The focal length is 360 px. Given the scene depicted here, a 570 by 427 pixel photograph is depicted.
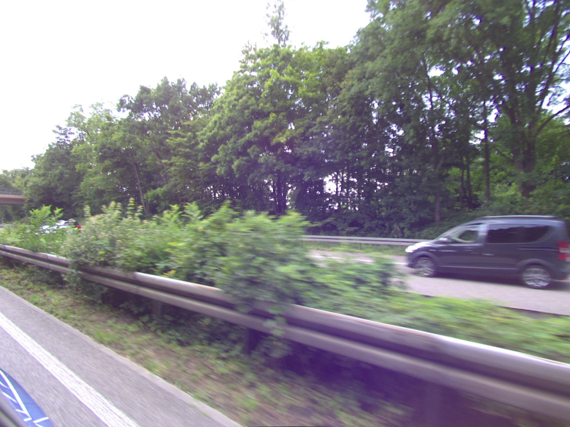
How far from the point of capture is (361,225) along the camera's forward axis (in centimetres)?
2356

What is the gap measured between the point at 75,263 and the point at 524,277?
36.2 feet

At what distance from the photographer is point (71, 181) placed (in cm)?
5809

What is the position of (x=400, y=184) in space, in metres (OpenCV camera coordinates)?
(6.44, -1.57, 19.58)

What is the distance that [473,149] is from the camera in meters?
18.1

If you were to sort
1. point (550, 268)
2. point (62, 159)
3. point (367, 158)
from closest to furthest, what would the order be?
1. point (550, 268)
2. point (367, 158)
3. point (62, 159)

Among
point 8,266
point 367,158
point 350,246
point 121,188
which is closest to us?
point 350,246

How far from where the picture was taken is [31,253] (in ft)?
27.0

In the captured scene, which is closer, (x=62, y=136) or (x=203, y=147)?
(x=203, y=147)

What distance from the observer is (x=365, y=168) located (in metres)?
19.7

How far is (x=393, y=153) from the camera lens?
19.9 meters

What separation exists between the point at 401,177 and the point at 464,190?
8897 mm

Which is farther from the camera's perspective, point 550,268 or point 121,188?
point 121,188

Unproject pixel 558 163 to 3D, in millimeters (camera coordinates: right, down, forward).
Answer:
(16860, -3015, 21415)

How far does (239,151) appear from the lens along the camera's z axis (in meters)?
24.2

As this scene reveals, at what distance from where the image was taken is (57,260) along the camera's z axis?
6902 mm

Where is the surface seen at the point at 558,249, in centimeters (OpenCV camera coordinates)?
(663, 85, 844)

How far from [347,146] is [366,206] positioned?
3918 mm

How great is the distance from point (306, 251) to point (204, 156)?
14398mm

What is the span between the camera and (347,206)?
80.8 ft

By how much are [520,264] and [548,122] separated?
1069cm

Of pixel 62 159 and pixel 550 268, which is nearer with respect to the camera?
pixel 550 268

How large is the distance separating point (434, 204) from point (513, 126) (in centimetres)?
582
